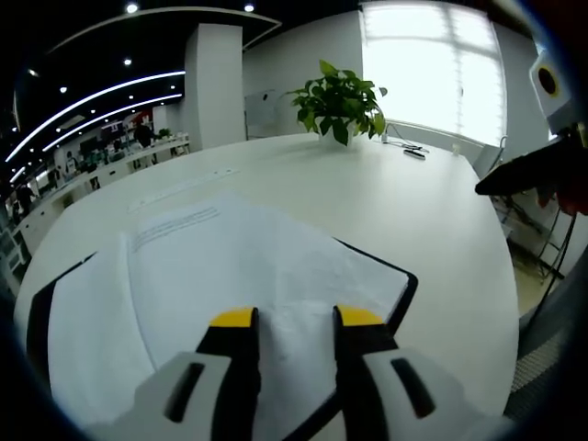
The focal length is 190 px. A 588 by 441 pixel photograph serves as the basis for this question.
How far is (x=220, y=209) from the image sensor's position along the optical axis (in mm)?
255

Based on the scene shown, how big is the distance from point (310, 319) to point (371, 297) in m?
0.046

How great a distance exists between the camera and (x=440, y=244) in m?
0.186

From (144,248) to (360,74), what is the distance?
2644 millimetres

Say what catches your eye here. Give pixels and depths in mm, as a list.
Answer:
- page (231,249): 179 mm

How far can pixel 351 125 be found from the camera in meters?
0.654

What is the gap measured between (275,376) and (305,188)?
294 mm

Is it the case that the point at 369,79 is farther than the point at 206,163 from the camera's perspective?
Yes

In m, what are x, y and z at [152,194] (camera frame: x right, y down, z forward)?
(-0.342, -0.061, 0.362)

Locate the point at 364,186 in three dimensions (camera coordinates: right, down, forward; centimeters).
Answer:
(12.9, -6.5, 34.9)

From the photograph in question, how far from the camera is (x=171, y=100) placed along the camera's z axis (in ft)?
15.306

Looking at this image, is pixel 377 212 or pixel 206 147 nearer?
pixel 377 212

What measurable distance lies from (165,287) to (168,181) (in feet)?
1.384

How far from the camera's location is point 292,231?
0.204 metres

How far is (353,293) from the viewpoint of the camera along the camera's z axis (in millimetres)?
127

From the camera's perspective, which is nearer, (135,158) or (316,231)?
(316,231)

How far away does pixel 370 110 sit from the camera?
64.7 centimetres

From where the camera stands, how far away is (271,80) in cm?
272.3
